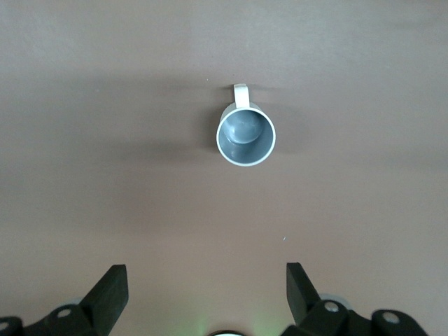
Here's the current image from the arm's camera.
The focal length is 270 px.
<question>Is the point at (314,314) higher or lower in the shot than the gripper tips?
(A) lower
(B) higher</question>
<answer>(A)</answer>
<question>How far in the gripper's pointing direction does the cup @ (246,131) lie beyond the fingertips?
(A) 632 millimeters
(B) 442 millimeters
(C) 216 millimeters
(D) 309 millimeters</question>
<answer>(D)</answer>
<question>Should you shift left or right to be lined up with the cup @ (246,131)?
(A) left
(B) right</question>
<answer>(B)</answer>
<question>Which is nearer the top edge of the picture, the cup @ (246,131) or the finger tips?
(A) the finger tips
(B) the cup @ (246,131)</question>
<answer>(B)</answer>
